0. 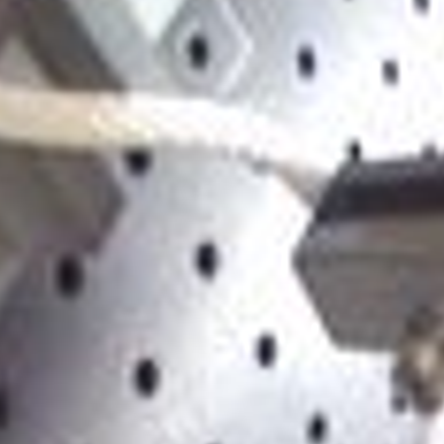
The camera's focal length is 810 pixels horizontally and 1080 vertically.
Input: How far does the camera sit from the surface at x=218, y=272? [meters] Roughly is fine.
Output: 0.18 m, roughly.
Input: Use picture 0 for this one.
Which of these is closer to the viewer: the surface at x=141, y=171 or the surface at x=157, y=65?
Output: It's the surface at x=157, y=65.
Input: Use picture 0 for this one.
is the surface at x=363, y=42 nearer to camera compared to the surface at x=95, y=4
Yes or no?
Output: no
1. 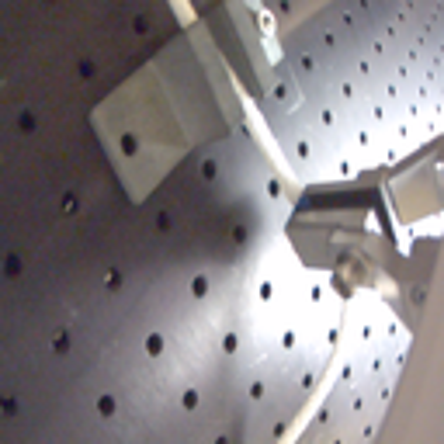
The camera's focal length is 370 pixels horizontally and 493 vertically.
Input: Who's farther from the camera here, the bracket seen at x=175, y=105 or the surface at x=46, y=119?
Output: That's the bracket seen at x=175, y=105.
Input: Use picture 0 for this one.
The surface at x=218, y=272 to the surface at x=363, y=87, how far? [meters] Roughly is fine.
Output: Around 0.06 m.
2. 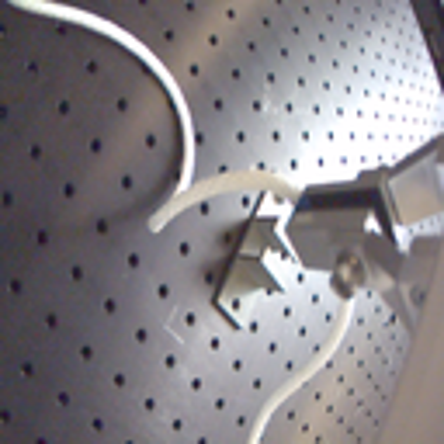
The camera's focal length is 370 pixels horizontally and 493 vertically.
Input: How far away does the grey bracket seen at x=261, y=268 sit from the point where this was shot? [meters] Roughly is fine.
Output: That's 0.24 m.
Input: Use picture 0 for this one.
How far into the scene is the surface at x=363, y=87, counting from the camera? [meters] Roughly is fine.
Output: About 0.21 m from the camera.
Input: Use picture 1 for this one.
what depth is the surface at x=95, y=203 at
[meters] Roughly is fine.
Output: Around 0.12 m.
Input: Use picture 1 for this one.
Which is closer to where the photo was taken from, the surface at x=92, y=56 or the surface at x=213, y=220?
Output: Pretty sure it's the surface at x=92, y=56.
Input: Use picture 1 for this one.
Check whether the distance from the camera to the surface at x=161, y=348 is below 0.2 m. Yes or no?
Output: yes
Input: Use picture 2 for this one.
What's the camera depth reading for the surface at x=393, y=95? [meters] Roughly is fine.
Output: It's about 0.39 m away.
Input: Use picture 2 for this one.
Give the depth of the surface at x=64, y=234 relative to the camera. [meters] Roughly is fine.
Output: The surface at x=64, y=234 sits about 0.18 m away.
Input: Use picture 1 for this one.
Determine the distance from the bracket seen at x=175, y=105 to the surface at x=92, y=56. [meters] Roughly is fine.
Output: Roughly 0.03 m in a straight line.
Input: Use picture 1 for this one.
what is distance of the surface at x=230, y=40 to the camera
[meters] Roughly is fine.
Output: The camera is 0.12 m from the surface at x=230, y=40.
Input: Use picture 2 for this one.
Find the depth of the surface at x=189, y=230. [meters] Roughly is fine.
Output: 0.23 m from the camera.
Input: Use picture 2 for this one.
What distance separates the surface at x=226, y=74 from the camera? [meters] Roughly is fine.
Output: About 0.25 m.
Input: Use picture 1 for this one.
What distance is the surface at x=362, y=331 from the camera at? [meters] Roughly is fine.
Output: It's about 0.21 m away.
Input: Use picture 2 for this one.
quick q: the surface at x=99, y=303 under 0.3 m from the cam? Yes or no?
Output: yes
